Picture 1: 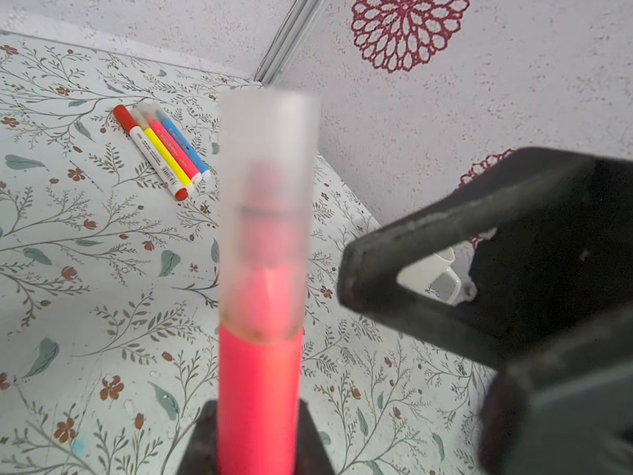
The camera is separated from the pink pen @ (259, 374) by 6cm.
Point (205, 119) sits 53cm from the camera.
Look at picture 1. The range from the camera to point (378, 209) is 76cm.
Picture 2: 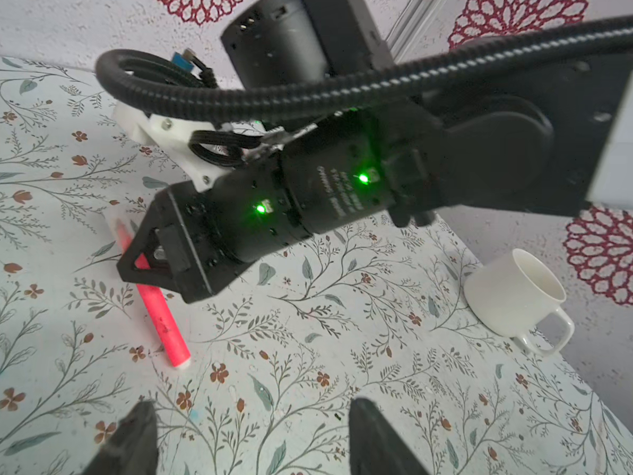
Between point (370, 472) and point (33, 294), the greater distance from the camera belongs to point (33, 294).
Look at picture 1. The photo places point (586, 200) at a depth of 12cm.
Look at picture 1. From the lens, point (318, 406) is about 35cm away.
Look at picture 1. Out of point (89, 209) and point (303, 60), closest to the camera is point (89, 209).
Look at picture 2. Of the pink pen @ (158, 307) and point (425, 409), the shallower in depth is the pink pen @ (158, 307).
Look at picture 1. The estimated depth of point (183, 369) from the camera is 28cm.
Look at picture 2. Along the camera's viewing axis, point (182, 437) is 25cm out.
